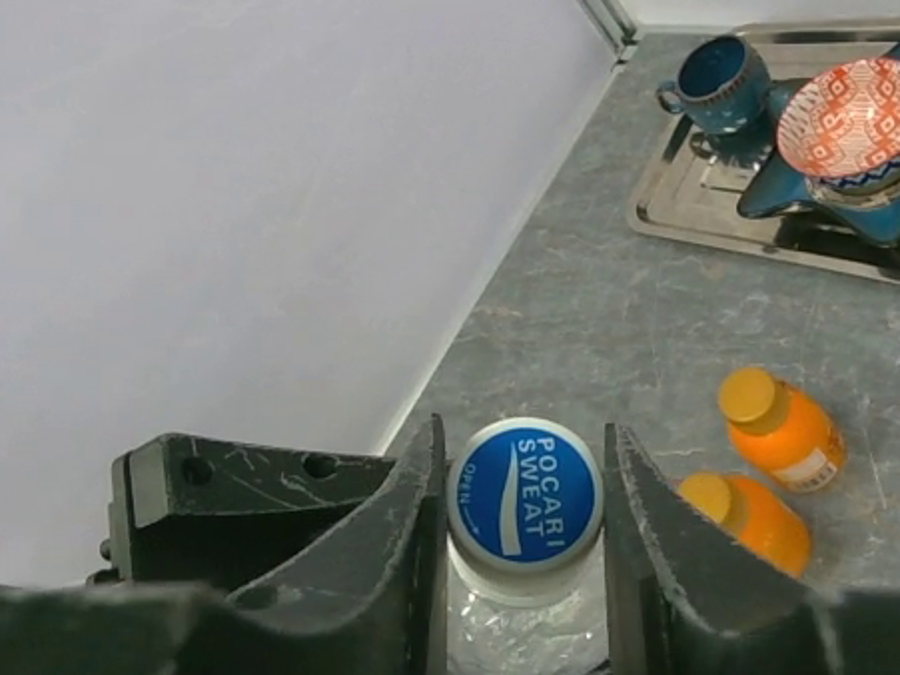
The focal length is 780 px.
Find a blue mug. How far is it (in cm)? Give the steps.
Position in the image: (719, 90)
Endpoints: (686, 57), (753, 123)
Apparent size = sqrt((753 - 686)^2 + (123 - 57)^2) = 94 px
Real size: about 9.4 cm
Depth = focal length * real size / apparent size = 780 * 9.4 / 94 = 78.0 cm
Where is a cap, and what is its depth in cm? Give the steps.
Position in the image: (523, 482)
Endpoints: (524, 418), (524, 576)
Apparent size = 576 - 418 = 158 px
Real size: about 2.8 cm
Depth = focal length * real size / apparent size = 780 * 2.8 / 158 = 13.8 cm
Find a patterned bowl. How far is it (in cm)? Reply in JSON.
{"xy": [853, 126], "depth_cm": 65.9}
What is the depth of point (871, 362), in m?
0.585
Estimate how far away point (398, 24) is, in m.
0.799
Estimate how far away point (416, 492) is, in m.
0.108
